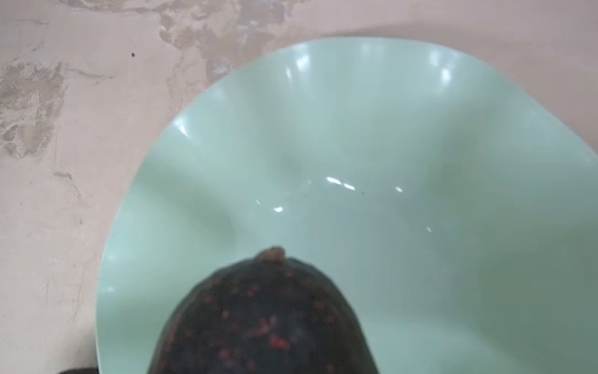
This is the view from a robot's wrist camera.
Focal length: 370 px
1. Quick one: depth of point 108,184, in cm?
26.9 cm from the camera.
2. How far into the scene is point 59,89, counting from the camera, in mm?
About 304 mm.
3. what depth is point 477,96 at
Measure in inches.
About 6.8 in.
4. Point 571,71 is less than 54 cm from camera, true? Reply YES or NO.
YES
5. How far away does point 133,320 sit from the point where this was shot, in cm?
I'd say 18.0 cm.
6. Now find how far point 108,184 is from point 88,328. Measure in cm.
roughly 9.5 cm
